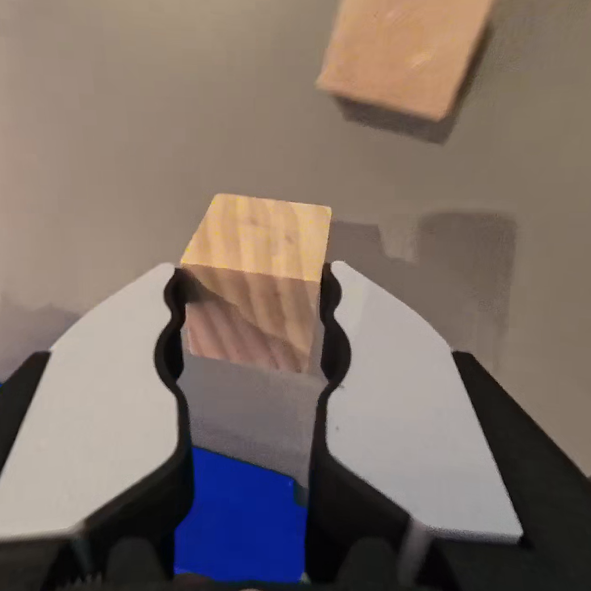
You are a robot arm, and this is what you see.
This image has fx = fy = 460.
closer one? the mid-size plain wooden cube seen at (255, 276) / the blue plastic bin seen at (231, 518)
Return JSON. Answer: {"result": "mid-size plain wooden cube"}
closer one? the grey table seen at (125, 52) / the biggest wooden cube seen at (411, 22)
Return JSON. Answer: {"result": "biggest wooden cube"}
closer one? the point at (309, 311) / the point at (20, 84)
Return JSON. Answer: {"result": "point at (309, 311)"}
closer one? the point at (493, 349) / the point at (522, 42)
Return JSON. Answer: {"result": "point at (522, 42)"}
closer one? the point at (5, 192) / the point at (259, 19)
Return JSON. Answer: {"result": "point at (259, 19)"}
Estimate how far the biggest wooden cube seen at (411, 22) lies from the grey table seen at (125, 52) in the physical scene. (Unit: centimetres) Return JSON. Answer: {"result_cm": 14.2}
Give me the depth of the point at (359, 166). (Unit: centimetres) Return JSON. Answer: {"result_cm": 24.4}
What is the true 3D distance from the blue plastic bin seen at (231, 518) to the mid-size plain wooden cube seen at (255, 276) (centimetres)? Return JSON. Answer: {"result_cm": 23.7}
